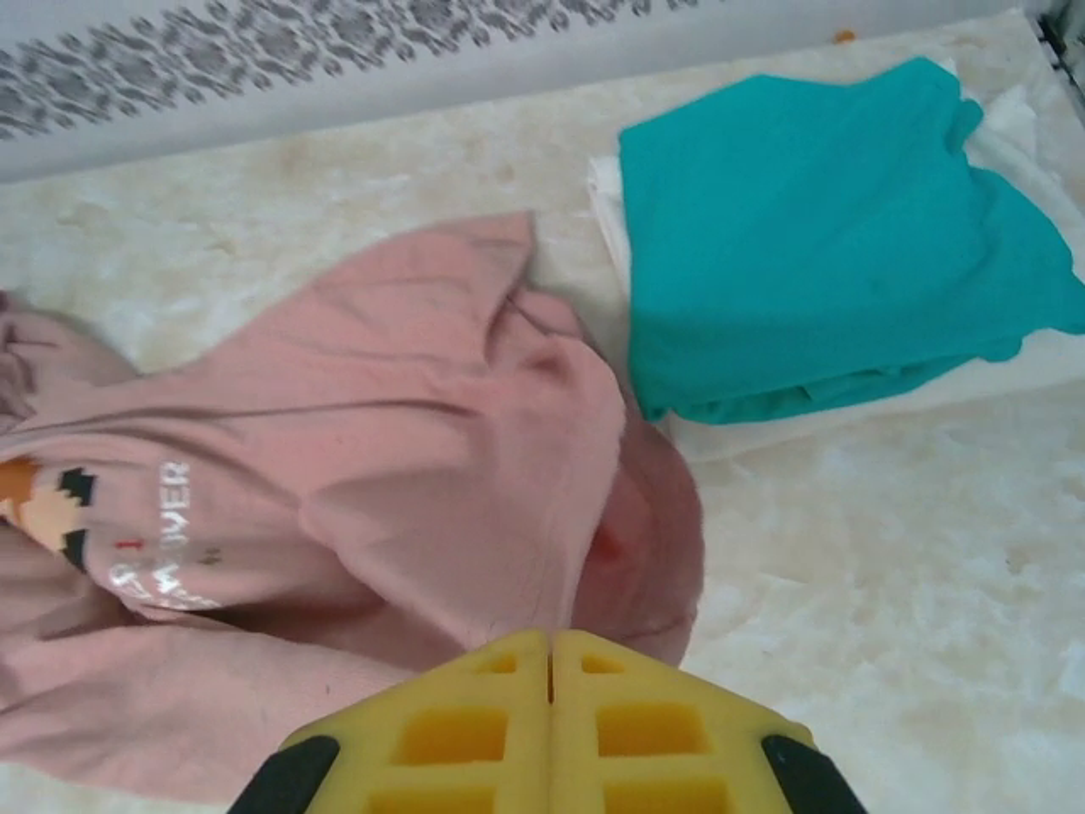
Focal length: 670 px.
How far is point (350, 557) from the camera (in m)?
0.317
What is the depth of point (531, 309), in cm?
40.0
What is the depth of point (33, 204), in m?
0.575
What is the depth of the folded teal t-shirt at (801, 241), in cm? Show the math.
Actual size ≈ 18.9 cm
Edge pixels: (632, 273), (1028, 199)
Size in pixels = √((1028 − 632)² + (273 − 199)²) = 403 px
Distance = focal length × actual size / size in pixels = 670 × 18.9 / 403 = 31.4 cm
